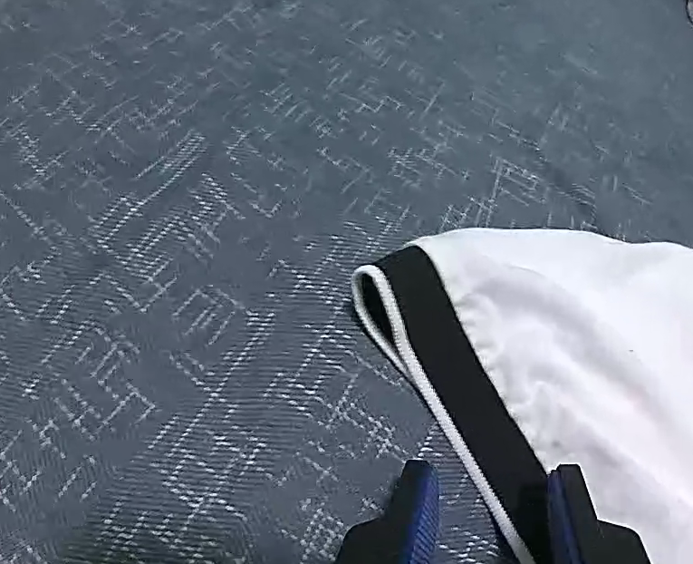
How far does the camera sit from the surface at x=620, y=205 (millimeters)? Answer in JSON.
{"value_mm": 217}

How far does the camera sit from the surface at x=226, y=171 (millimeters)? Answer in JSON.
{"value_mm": 174}

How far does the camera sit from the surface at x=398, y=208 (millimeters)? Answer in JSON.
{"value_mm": 182}

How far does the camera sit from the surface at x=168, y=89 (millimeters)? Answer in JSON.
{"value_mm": 191}

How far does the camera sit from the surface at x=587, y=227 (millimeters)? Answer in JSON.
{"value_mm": 202}

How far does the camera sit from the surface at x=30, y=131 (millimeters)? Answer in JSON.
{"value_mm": 164}

